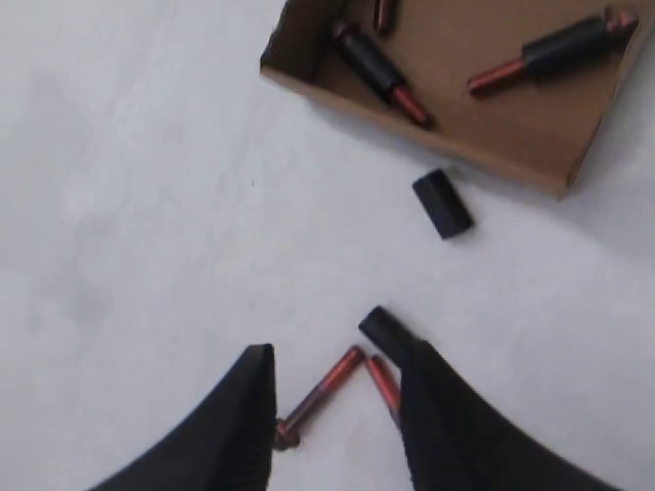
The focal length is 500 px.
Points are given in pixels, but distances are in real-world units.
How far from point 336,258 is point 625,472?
16.7 cm

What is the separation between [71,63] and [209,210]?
15.2cm

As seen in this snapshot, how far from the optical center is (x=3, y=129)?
0.375 metres

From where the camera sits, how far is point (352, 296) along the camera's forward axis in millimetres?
275

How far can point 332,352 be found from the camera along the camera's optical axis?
280 millimetres

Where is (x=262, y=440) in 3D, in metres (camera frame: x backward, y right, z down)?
(-0.111, -0.015, 0.047)

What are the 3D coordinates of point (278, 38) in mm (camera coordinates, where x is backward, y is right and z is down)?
(-237, -25, -87)

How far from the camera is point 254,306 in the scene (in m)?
0.298

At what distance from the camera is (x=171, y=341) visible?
0.320 meters

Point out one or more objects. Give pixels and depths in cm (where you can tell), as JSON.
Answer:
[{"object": "sleeves", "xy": [387, 330], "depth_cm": 25.0}, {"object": "box", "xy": [481, 142]}, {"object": "bolt", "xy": [317, 394], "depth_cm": 26.1}]

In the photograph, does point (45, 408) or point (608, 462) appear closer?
point (608, 462)

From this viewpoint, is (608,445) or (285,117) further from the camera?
(285,117)

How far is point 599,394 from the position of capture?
0.759 feet

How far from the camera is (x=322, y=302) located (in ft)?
0.924

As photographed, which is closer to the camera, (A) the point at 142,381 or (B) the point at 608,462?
(B) the point at 608,462

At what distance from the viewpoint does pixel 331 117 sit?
27.8cm

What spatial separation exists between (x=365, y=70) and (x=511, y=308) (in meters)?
0.137

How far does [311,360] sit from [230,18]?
8.11 inches
